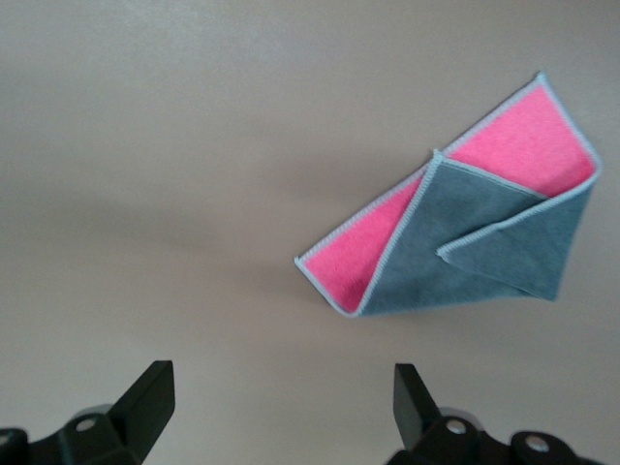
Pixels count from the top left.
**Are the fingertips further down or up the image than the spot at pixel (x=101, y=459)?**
up

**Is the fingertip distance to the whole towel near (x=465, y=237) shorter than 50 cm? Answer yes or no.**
yes

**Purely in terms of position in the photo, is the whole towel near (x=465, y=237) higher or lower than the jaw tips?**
higher

